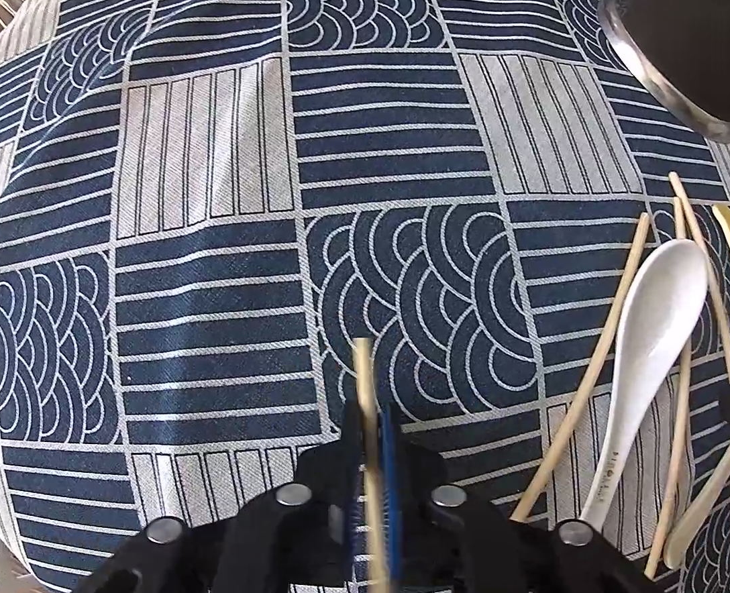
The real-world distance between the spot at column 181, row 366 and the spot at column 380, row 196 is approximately 89 mm.
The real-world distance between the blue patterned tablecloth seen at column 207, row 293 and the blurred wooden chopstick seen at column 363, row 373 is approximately 59 mm.
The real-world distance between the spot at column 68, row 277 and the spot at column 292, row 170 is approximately 97 mm.
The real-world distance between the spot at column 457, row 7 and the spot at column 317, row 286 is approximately 155 mm.
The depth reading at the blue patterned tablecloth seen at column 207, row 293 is 132 mm.
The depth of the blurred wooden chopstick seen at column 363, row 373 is 123 mm.
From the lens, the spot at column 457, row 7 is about 164 mm away.
